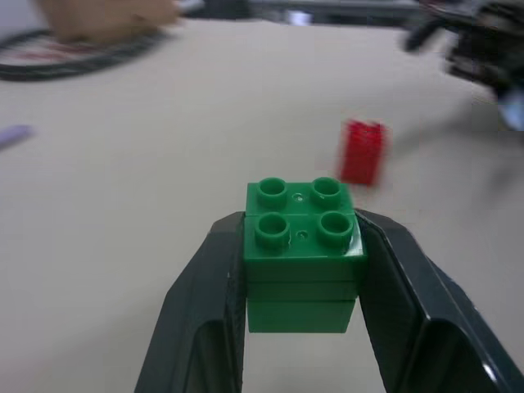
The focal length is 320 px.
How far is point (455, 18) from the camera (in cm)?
26.9
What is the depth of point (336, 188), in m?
0.089
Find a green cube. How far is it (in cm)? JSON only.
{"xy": [302, 255], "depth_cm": 7.5}
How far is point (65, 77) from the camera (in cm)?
43.0
